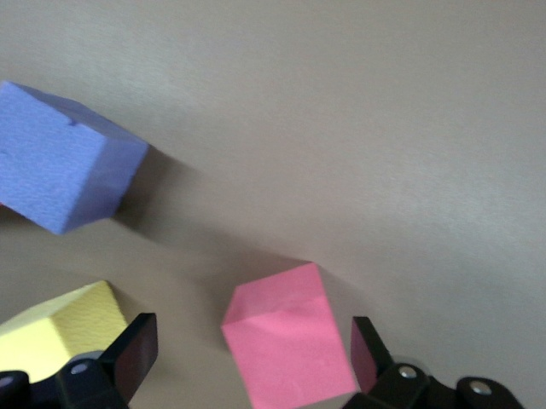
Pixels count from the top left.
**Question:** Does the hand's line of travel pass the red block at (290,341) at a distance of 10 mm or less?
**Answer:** nope

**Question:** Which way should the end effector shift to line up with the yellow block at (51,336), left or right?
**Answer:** left

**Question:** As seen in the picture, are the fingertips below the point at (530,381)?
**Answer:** nope

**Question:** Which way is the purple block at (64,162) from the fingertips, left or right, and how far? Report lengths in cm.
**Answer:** 9.8 cm to the left

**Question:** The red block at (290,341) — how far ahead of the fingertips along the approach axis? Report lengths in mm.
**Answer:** around 14 mm

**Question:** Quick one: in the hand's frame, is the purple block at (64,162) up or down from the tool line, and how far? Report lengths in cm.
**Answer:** 8.5 cm up

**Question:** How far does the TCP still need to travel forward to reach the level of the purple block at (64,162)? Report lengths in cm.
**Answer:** around 1.1 cm

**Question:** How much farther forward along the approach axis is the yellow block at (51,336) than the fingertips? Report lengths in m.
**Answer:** around 0.017 m

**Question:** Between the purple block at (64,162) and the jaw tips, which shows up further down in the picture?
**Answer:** the jaw tips

